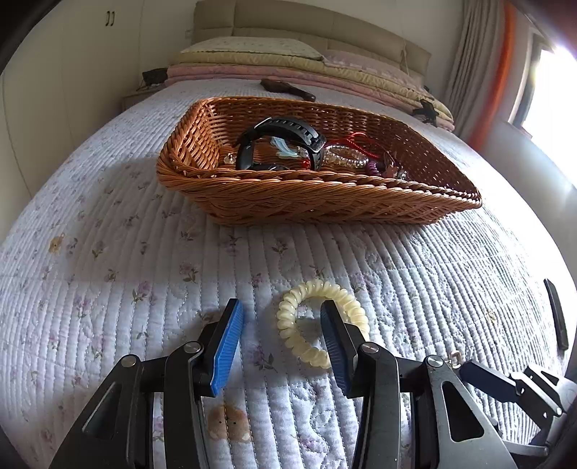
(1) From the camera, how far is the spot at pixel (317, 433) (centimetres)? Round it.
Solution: 8
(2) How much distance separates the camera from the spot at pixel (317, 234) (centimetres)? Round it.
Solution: 17
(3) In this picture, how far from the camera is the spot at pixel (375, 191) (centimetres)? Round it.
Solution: 12
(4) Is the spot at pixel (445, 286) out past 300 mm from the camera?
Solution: no
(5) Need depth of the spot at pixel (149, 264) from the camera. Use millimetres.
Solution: 132
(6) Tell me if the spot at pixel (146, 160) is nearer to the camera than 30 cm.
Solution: yes
